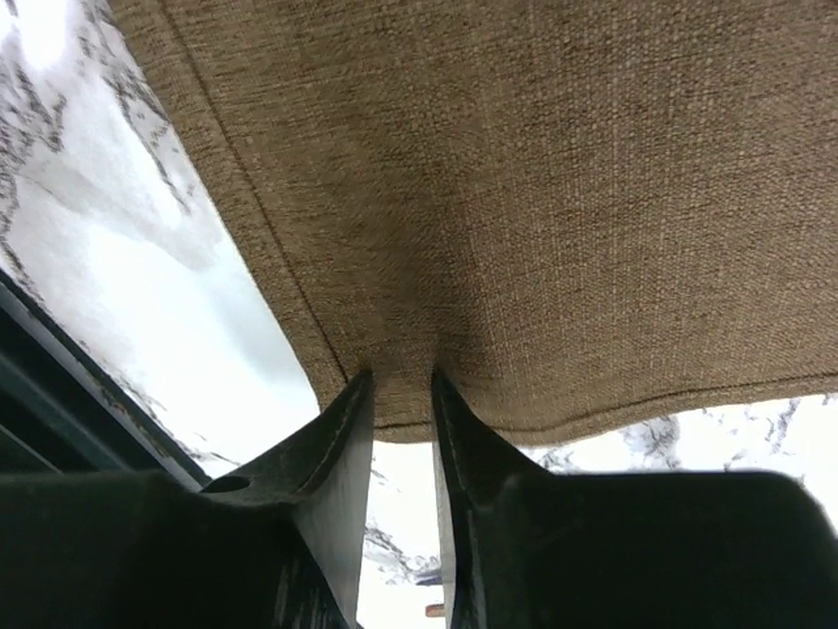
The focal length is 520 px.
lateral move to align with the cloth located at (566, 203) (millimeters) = 37 to the right
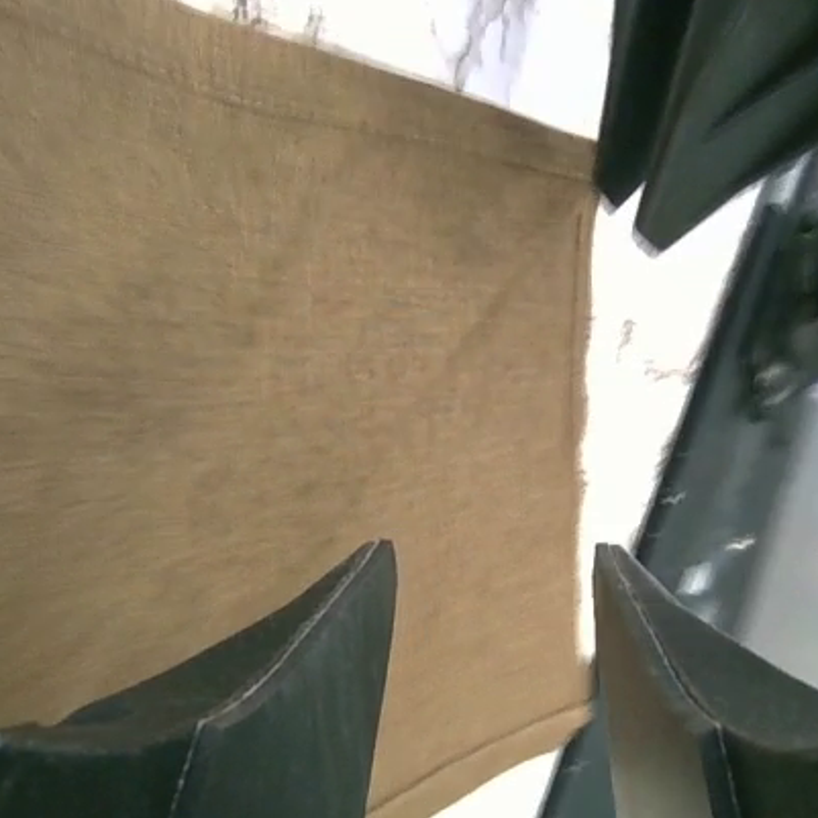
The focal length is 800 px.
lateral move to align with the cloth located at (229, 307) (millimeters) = 69 to the left
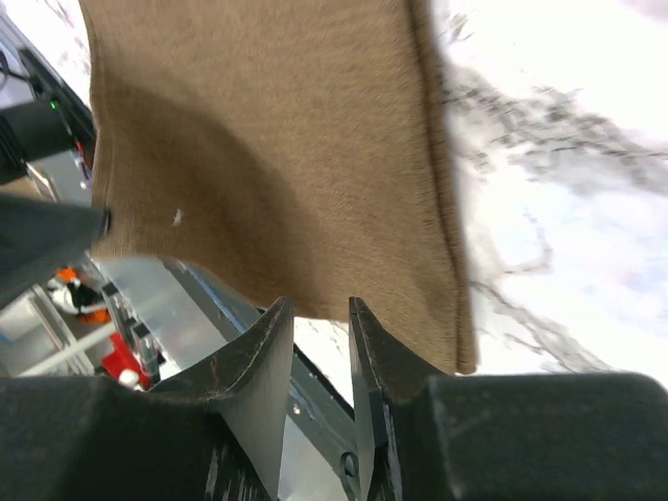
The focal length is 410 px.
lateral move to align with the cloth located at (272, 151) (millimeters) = 28 to the left
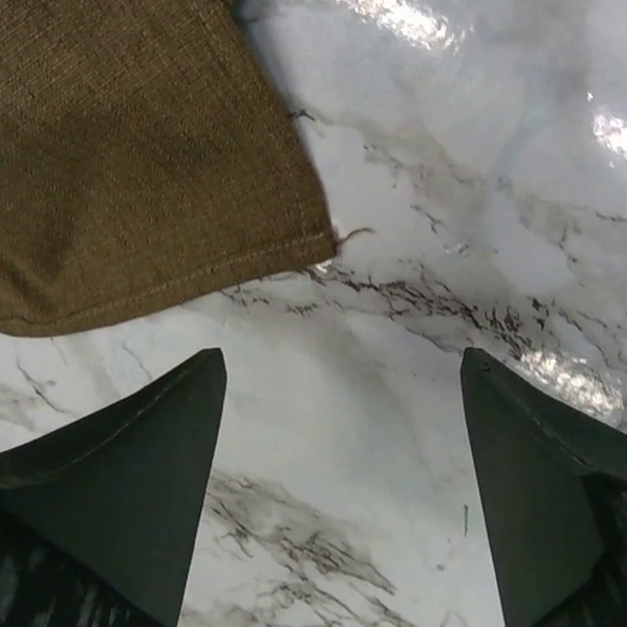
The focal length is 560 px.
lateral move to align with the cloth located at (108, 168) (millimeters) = 77 to the left
